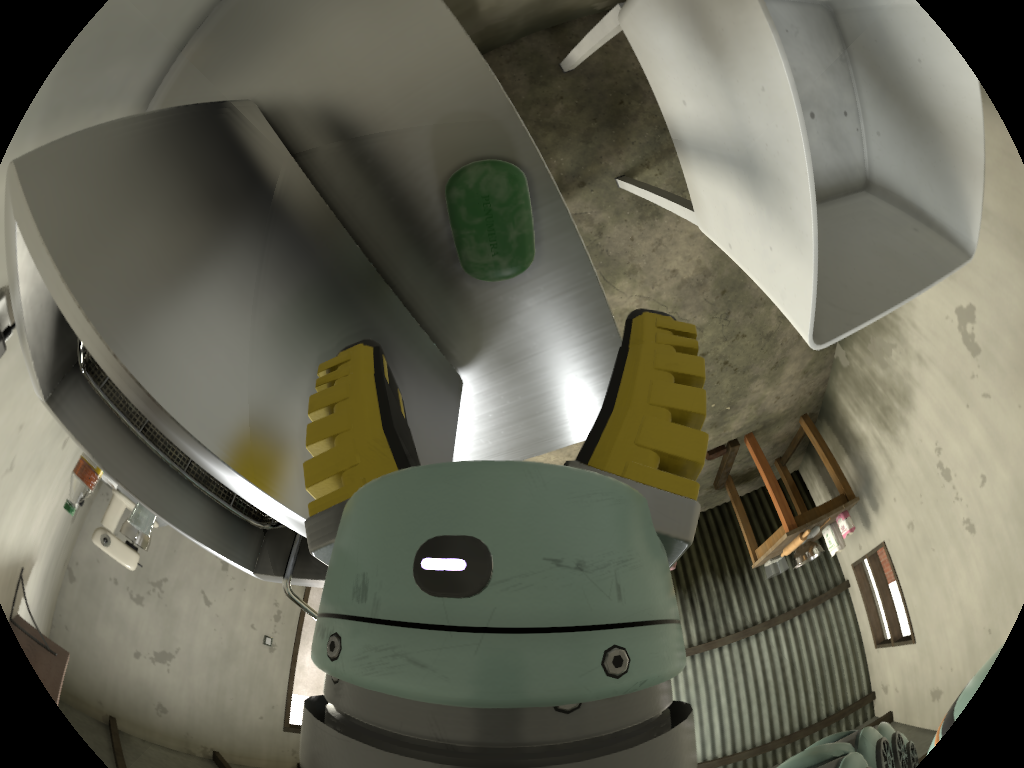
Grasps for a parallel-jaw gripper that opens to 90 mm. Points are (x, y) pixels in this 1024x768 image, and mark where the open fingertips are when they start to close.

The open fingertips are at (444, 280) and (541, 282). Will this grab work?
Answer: No

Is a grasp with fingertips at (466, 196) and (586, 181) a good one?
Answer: No

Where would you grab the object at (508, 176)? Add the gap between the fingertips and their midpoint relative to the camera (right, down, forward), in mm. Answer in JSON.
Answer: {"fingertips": [[440, 225], [546, 210]], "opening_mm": 77, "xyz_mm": [-14, -118, 216]}

